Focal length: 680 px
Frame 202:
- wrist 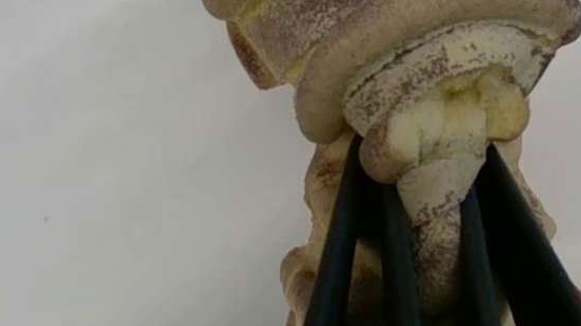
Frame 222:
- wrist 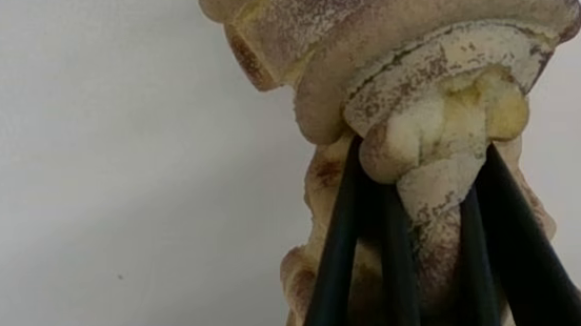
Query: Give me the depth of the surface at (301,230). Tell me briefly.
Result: The surface at (301,230) is at a depth of 7.8 inches.
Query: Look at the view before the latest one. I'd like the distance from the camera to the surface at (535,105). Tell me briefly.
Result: The surface at (535,105) sits 8.3 inches from the camera.
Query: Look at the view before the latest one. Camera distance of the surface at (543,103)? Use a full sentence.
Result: From where the picture was taken, the surface at (543,103) is about 8.3 inches away.
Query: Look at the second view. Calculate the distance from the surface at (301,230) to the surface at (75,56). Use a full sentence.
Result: In the real scene, the surface at (301,230) and the surface at (75,56) are separated by 3.0 inches, point to point.
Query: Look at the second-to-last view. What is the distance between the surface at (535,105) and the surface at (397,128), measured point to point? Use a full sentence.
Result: The estimated distance from the surface at (397,128) to the surface at (535,105) is 5.2 inches.
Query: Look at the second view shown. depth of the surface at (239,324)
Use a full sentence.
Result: The estimated depth of the surface at (239,324) from the camera is 7.8 inches.
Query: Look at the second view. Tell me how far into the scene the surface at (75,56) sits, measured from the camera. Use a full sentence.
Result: The surface at (75,56) lies at roughly 7.4 inches from the camera.
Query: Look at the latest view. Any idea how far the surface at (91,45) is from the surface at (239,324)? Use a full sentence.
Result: Measured point to point, the surface at (91,45) and the surface at (239,324) are 3.4 inches apart.
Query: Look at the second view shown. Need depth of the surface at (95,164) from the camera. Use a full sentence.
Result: The camera sees the surface at (95,164) at a depth of 7.5 inches.
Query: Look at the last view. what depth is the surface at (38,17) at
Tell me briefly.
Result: The depth of the surface at (38,17) is 7.4 inches.
